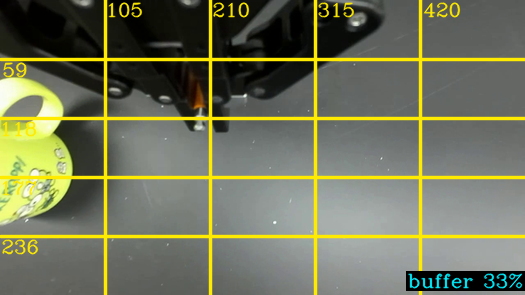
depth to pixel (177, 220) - 28 cm
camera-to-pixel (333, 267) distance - 29 cm
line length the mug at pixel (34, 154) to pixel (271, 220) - 20 cm
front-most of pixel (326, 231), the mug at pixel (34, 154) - the mug at pixel (34, 154)
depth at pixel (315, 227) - 29 cm
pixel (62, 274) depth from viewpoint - 27 cm
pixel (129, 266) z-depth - 27 cm
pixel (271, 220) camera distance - 28 cm
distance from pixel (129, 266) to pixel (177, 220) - 6 cm
